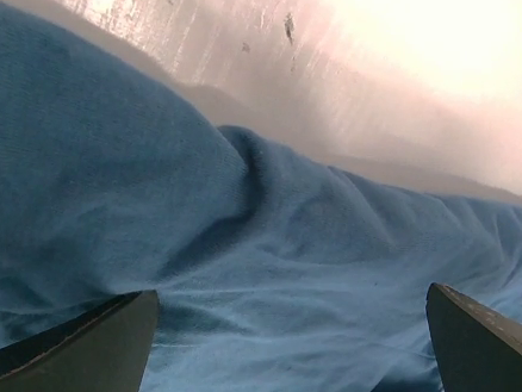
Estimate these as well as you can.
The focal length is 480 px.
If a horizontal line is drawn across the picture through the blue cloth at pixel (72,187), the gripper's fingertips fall below it.
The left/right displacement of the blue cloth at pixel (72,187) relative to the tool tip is 4.2 centimetres left.
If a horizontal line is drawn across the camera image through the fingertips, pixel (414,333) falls below it.
